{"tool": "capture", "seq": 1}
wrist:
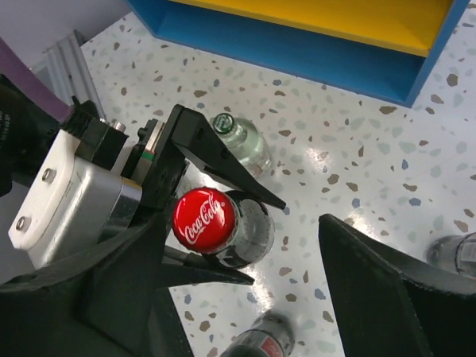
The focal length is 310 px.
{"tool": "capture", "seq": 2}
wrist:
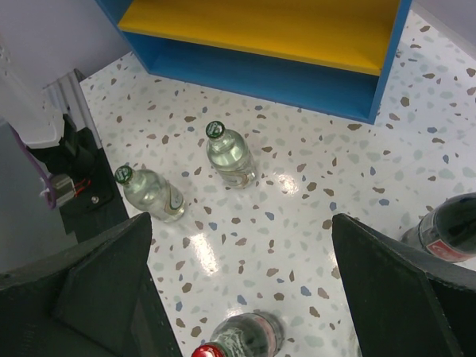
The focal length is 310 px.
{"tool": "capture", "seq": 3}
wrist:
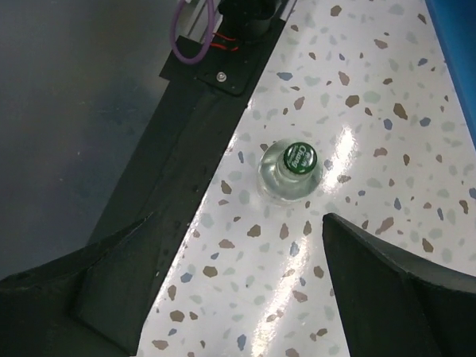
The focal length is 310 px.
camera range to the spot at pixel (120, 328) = 100 mm
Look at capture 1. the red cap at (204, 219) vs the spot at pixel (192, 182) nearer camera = The red cap at (204, 219)
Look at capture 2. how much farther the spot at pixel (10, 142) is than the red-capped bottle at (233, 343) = 486 mm
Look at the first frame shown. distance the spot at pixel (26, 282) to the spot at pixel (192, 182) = 483 mm
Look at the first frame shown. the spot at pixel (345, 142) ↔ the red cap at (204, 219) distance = 415 mm
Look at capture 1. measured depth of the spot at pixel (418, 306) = 63 mm
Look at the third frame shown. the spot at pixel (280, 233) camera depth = 409 mm
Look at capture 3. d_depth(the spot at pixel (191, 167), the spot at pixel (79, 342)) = 345 mm
